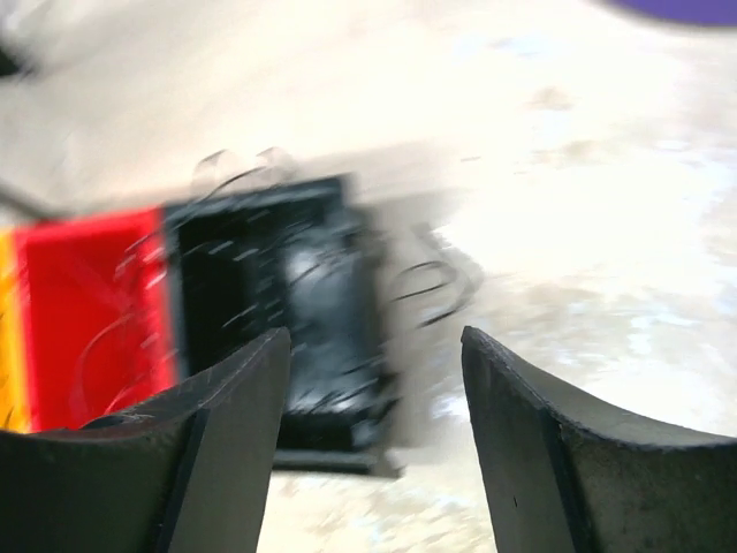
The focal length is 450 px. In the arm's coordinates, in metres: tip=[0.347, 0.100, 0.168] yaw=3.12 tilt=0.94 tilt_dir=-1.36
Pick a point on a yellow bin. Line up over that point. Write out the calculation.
Yellow bin: at (12, 325)
Going straight down, the gripper lands at: (446, 316)
Offset right in the image ≈ -0.274 m
Offset up in the image ≈ -0.007 m
Image right, in the arm's axes = (cos(yaw), sin(yaw)) = (cos(3.12), sin(3.12)) = (-1.000, 0.022)
Image up, in the arm's axes = (-sin(yaw), cos(yaw)) = (-0.022, -1.000)
Move = offset right × image right + offset up × image up = -0.274 × (-1.000, 0.022) + (-0.007) × (-0.022, -1.000) = (0.274, 0.001) m
Goal = tip + move = (0.347, 0.100) + (0.274, 0.001) = (0.621, 0.101) m
Distance to move = √(0.274² + 0.001²) = 0.274 m
Lined up before moving (within 0.02 m)? 0.274 ≥ 0.02, so no
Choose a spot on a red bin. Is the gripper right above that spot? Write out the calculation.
Red bin: at (93, 294)
Going straight down, the gripper lands at: (446, 316)
Offset right in the image ≈ -0.258 m
Offset up in the image ≈ 0.013 m
Image right, in the arm's axes = (cos(yaw), sin(yaw)) = (cos(3.12), sin(3.12)) = (-1.000, 0.022)
Image up, in the arm's axes = (-sin(yaw), cos(yaw)) = (-0.022, -1.000)
Move = offset right × image right + offset up × image up = -0.258 × (-1.000, 0.022) + 0.013 × (-0.022, -1.000) = (0.258, -0.019) m
Goal = tip + move = (0.347, 0.100) + (0.258, -0.019) = (0.605, 0.081) m
Distance to move = √(0.258² + (-0.019)²) = 0.259 m
Lined up (within 0.02 m)? 0.259 ≥ 0.02, so no
